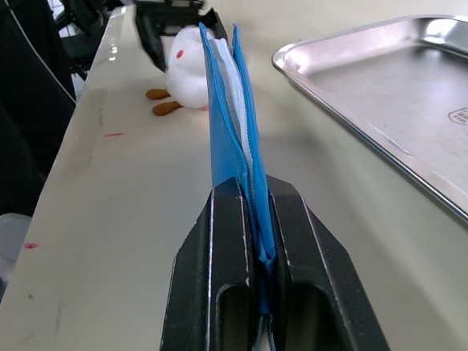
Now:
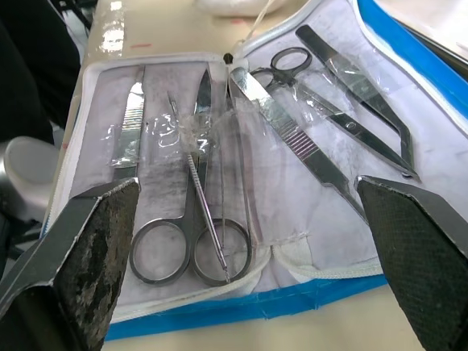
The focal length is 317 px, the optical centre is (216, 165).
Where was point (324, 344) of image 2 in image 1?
out of view
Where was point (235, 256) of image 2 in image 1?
out of view
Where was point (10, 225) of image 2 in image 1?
out of view
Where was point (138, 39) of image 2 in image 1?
[111, 129]
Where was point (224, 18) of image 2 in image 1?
[192, 106]
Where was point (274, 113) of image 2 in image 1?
hidden
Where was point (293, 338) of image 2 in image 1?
out of view
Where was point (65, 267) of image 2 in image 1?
on the gripper
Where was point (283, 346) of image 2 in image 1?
out of view
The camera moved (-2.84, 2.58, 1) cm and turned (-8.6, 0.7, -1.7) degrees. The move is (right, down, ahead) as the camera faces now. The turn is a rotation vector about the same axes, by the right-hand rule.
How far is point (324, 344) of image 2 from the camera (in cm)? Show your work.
Same point in image 1: out of view, so can't triangulate
Depth by eye ≈ 9.2 cm
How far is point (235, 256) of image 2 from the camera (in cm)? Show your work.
Same point in image 1: out of view, so can't triangulate
Depth by eye ≈ 11.3 cm
